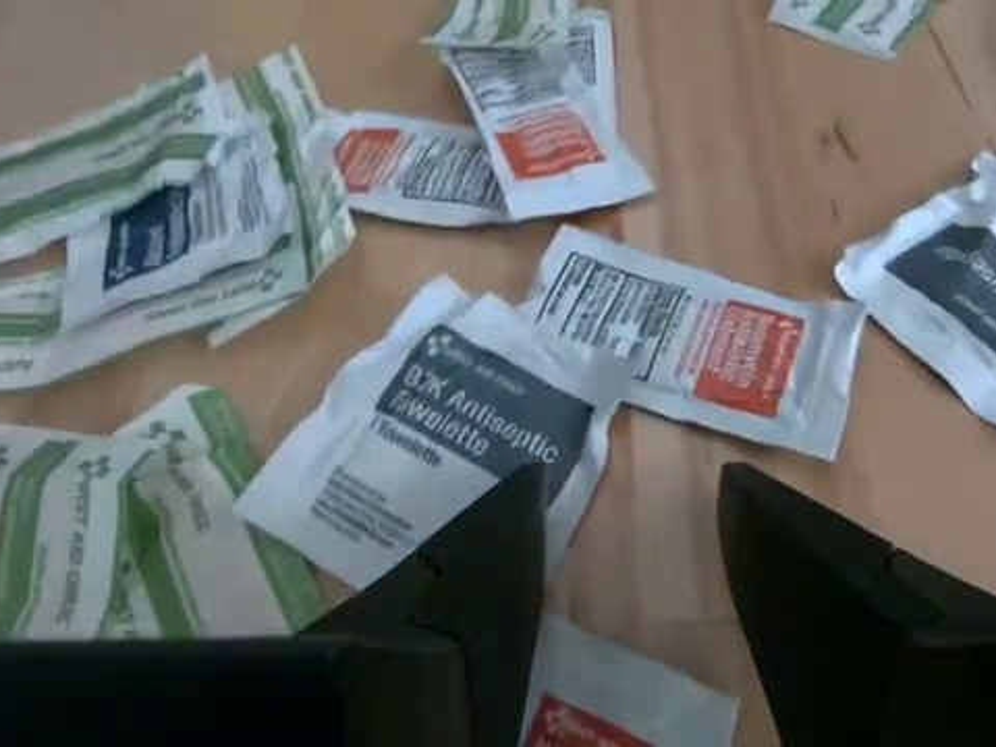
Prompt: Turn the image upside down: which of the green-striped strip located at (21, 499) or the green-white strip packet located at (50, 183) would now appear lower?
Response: the green-white strip packet

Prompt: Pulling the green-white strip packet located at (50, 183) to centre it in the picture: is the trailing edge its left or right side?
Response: left

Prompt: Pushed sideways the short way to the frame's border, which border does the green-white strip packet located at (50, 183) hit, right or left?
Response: left

